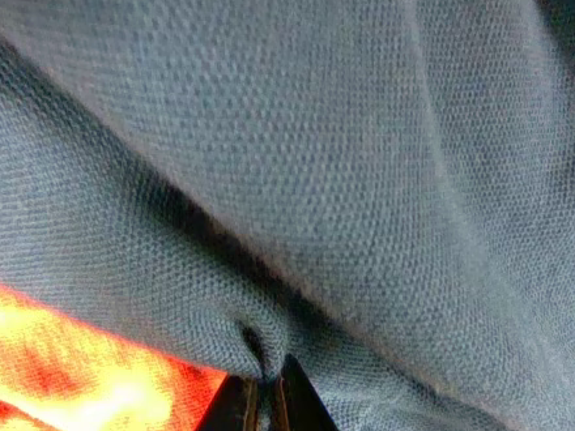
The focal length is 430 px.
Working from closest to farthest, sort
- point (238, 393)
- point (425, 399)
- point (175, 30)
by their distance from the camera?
point (175, 30) → point (238, 393) → point (425, 399)

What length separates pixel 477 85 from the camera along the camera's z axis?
0.263ft

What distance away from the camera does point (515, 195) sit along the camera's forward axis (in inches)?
3.36

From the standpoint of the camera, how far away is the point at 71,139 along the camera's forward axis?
65 mm

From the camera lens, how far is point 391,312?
6.9cm

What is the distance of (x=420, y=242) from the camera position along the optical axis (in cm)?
6.9

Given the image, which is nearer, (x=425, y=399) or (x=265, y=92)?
(x=265, y=92)

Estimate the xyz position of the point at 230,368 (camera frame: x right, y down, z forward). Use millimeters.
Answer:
(-11, 29, 79)

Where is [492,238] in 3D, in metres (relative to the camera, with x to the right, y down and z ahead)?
(0.040, 0.005, 0.085)

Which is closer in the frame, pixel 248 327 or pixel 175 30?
pixel 175 30

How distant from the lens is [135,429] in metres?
0.09

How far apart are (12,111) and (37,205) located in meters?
0.01

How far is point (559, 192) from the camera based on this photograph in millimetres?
88

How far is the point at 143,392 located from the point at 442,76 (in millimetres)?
86

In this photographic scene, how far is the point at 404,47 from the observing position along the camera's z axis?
0.07 m

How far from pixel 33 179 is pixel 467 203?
0.08m

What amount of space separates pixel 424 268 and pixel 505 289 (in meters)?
0.03

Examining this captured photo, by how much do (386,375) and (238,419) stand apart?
0.04 m

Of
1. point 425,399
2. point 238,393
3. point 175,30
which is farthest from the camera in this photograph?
point 425,399

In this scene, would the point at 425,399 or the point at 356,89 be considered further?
the point at 425,399

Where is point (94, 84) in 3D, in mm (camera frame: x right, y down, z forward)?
(-25, -17, 53)

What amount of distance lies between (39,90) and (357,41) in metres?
0.05

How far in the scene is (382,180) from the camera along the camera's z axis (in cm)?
6.4
